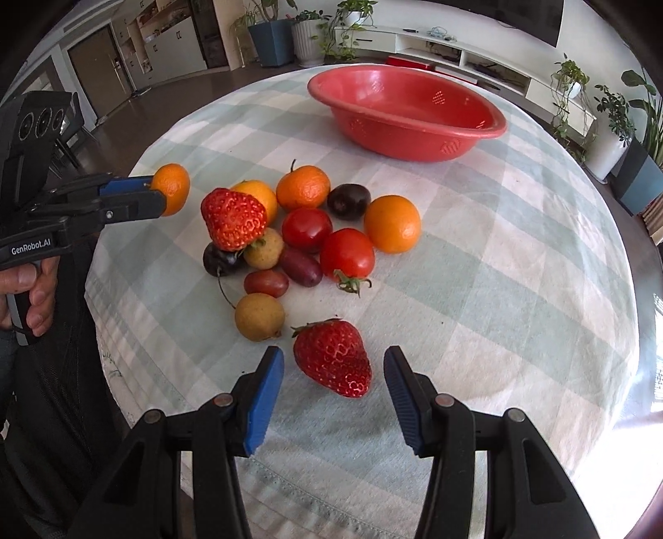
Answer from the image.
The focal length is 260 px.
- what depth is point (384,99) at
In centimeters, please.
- Around 24.4cm
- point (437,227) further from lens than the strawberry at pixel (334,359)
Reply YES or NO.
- YES
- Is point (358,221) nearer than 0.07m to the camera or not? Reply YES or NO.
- NO
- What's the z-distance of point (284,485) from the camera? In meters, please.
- Around 0.102m
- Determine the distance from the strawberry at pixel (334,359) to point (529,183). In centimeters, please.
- Around 26.8cm
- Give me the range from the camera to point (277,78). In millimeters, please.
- Around 343mm
